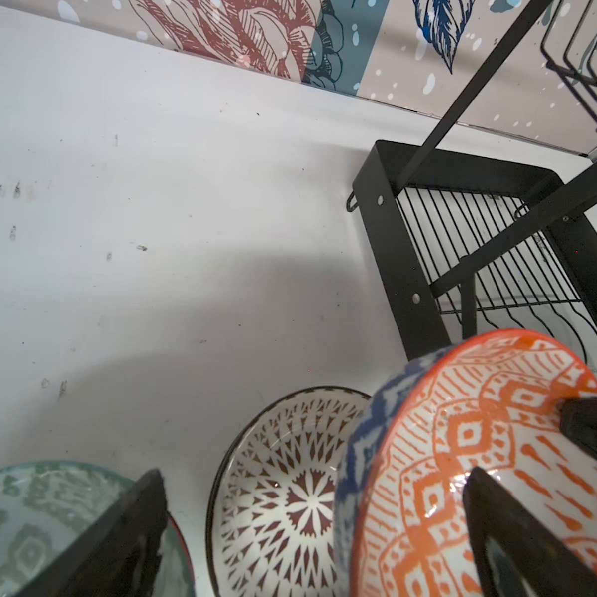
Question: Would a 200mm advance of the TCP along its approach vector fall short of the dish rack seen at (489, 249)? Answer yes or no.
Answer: No.

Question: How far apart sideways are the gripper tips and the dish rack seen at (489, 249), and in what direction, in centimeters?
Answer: right: 11.0

